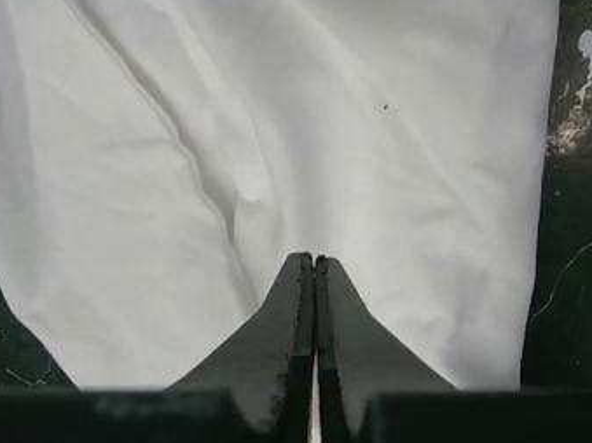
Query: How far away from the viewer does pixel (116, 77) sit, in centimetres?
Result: It's 21.7 centimetres away.
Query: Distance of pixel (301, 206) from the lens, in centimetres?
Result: Roughly 24.8 centimetres.
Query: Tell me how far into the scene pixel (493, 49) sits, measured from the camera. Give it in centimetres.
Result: About 18.7 centimetres from the camera.
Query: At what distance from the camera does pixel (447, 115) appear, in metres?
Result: I'd say 0.205 metres.
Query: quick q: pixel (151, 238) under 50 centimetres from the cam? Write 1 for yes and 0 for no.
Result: 1
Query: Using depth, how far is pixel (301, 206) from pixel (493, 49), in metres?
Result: Close to 0.092 metres.
